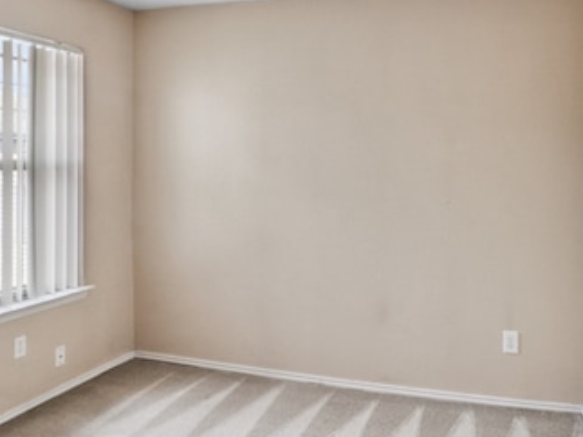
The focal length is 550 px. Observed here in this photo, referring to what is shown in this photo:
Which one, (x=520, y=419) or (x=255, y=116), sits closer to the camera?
(x=520, y=419)

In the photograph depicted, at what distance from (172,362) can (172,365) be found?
0.18 feet

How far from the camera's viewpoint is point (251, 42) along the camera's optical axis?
3.46m

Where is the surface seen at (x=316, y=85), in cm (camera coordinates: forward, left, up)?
(332, -16, 82)

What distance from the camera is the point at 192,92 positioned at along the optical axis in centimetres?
367

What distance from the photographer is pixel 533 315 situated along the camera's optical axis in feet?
9.77

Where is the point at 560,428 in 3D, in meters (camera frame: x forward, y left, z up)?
(2.77, -1.37, -1.06)

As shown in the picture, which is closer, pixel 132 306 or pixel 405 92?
pixel 405 92

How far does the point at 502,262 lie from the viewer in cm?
300

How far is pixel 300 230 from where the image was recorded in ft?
11.4

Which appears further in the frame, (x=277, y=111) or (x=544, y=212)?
(x=277, y=111)

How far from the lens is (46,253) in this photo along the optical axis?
3318 mm

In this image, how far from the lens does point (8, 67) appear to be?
296cm

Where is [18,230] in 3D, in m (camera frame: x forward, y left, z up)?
(3.16, 1.44, -0.05)

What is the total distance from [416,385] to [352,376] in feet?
1.26

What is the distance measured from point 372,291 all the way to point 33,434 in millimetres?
1868

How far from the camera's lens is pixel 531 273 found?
9.70 ft

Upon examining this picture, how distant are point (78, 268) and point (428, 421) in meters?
2.20

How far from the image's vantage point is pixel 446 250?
10.2 ft

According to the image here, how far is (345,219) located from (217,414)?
49.9 inches

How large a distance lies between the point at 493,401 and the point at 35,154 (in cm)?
288
